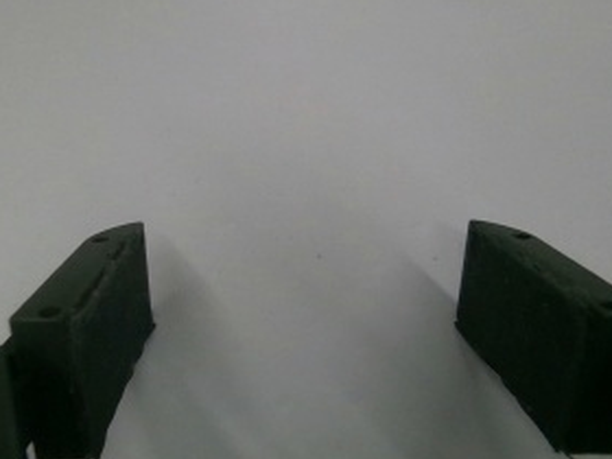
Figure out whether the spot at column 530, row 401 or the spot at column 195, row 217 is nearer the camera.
The spot at column 530, row 401, it seems.
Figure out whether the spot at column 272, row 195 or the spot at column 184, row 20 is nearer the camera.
The spot at column 272, row 195, it seems.
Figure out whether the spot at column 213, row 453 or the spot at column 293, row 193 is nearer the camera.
The spot at column 213, row 453, it seems.
